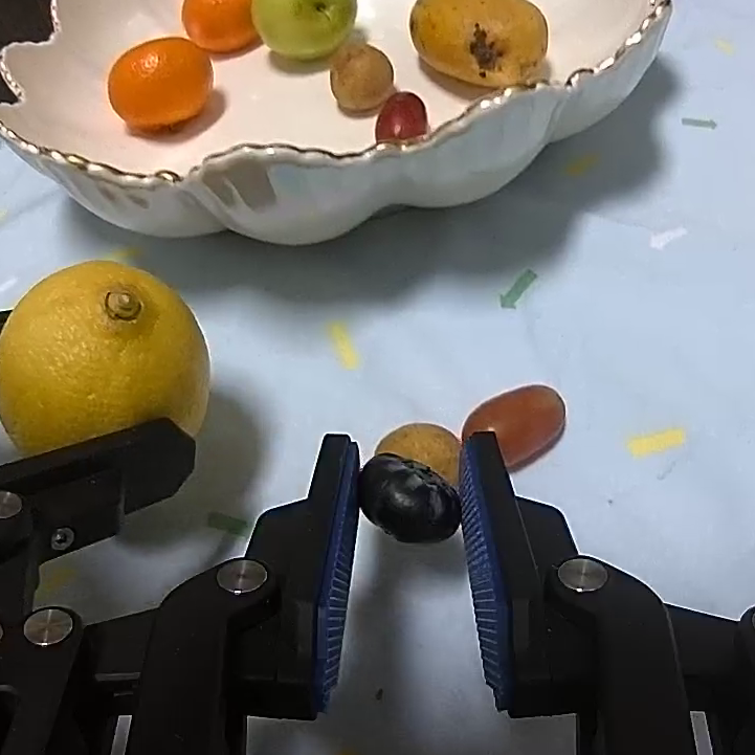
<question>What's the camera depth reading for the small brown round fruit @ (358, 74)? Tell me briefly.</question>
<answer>241 millimetres, roughly.</answer>
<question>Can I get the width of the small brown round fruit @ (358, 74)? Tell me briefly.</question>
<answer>The small brown round fruit @ (358, 74): about 25 millimetres.</answer>
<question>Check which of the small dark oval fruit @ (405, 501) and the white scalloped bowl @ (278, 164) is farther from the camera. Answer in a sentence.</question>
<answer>That's the white scalloped bowl.</answer>
